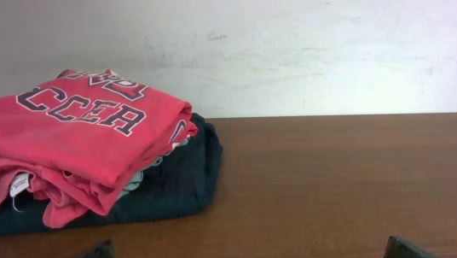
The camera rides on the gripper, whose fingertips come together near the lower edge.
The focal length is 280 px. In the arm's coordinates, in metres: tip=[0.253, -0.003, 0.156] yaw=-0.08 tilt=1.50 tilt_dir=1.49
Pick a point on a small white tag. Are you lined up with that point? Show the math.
Small white tag: pixel (19, 184)
Going straight down, the gripper lands: below the image
Offset right in the image ≈ -0.230 m
Offset up in the image ≈ 0.152 m
Image right, in the arm's axes = (cos(yaw), sin(yaw)) = (cos(-0.08), sin(-0.08)) = (0.997, -0.080)
Image up, in the arm's axes = (-sin(yaw), cos(yaw)) = (0.080, 0.997)
Move = offset right × image right + offset up × image up = -0.230 × (0.997, -0.080) + 0.152 × (0.080, 0.997) = (-0.217, 0.170) m
New position = tip + move = (0.253, -0.003) + (-0.217, 0.170) = (0.036, 0.167) m
Distance to move = √((-0.217)² + 0.170²) = 0.276 m
Lined up (within 0.02 m)? 0.276 ≥ 0.02, so no
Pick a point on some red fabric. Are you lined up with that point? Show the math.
Red fabric: pixel (78, 131)
Going straight down, the gripper lands: below the image
Offset right in the image ≈ -0.184 m
Offset up in the image ≈ 0.197 m
Image right, in the arm's axes = (cos(yaw), sin(yaw)) = (cos(-0.08), sin(-0.08)) = (0.997, -0.080)
Image up, in the arm's axes = (-sin(yaw), cos(yaw)) = (0.080, 0.997)
Move = offset right × image right + offset up × image up = -0.184 × (0.997, -0.080) + 0.197 × (0.080, 0.997) = (-0.168, 0.211) m
New position = tip + move = (0.253, -0.003) + (-0.168, 0.211) = (0.085, 0.208) m
Distance to move = √((-0.168)² + 0.211²) = 0.270 m
Lined up (within 0.02 m)? 0.270 ≥ 0.02, so no
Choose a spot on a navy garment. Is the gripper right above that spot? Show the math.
Navy garment: pixel (172, 195)
Going straight down, the gripper lands: below the image
Offset right in the image ≈ -0.099 m
Offset up in the image ≈ 0.203 m
Image right, in the arm's axes = (cos(yaw), sin(yaw)) = (cos(-0.08), sin(-0.08)) = (0.997, -0.080)
Image up, in the arm's axes = (-sin(yaw), cos(yaw)) = (0.080, 0.997)
Move = offset right × image right + offset up × image up = -0.099 × (0.997, -0.080) + 0.203 × (0.080, 0.997) = (-0.082, 0.210) m
New position = tip + move = (0.253, -0.003) + (-0.082, 0.210) = (0.171, 0.207) m
Distance to move = √((-0.082)² + 0.210²) = 0.225 m
Lined up (within 0.02 m)? 0.225 ≥ 0.02, so no
